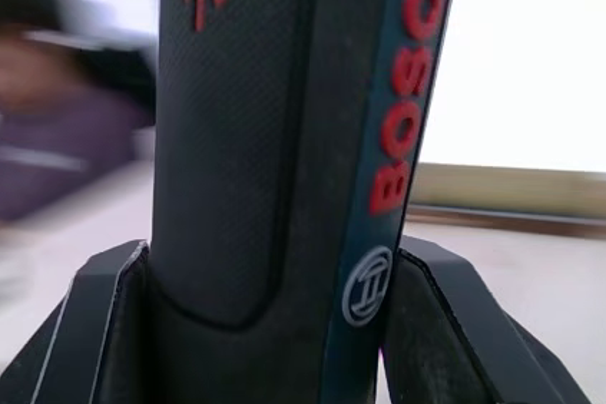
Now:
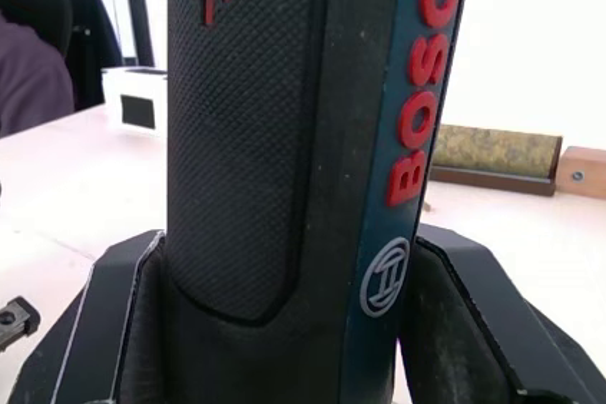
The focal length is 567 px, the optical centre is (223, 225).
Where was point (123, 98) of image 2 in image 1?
hidden
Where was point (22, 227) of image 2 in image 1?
hidden
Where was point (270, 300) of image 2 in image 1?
on the gripper
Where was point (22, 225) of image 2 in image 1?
hidden
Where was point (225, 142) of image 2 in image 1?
on the gripper
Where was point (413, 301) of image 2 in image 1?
on the gripper
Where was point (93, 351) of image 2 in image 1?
on the gripper
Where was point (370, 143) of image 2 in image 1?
on the gripper
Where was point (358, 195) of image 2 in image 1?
on the gripper
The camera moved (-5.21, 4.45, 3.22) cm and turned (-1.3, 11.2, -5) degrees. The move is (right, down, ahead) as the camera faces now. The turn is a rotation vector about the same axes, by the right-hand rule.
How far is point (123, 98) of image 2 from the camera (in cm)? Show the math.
Same point in image 1: hidden, so can't triangulate
Estimated depth ≈ 71.3 cm
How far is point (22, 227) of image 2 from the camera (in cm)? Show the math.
Same point in image 1: hidden, so can't triangulate
Estimated depth ≈ 49.1 cm
